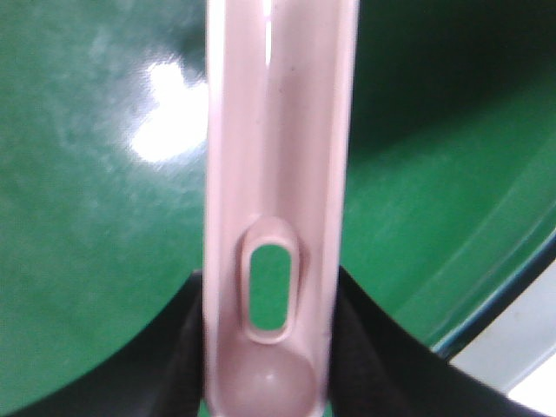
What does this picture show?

A blurry close-up shows a long pale pink object with an oval slot near its lower end, in front of a shiny green surface, with dark shapes at the bottom edge.

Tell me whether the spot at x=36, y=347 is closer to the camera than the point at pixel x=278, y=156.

no

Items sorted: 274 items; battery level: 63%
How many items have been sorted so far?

274 items have been sorted so far.

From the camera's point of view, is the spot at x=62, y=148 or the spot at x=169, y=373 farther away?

Comparing the spot at x=62, y=148 and the spot at x=169, y=373, the more distant object is the spot at x=62, y=148.

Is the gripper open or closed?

Can't tell for sure

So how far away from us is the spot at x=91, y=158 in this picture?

The camera's distance to the spot at x=91, y=158 comes out to 188 millimetres.

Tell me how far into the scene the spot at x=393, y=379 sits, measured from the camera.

From the viewpoint of this photo, the spot at x=393, y=379 is 71 millimetres away.

